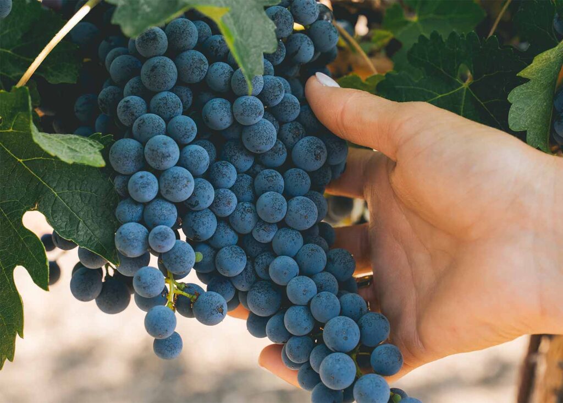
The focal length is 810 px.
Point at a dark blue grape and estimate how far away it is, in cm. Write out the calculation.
Position in the image: (264, 299)
Edge pixels: (254, 283), (274, 313)
Span in the image = sqrt((274 - 254)**2 + (313 - 283)**2) = 36 px
Physical span ~ 1.3 cm
Depth = focal length * physical span / span in the image = 810 * 1.3 / 36 = 29.2 cm
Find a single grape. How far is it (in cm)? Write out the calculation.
Position in the image: (113, 297)
Edge pixels: (108, 312), (118, 280)
Span in the image = sqrt((118 - 108)**2 + (312 - 280)**2) = 34 px
Physical span ~ 1.3 cm
Depth = focal length * physical span / span in the image = 810 * 1.3 / 34 = 31.0 cm
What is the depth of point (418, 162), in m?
0.308
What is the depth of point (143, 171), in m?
0.286
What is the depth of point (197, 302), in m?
0.288
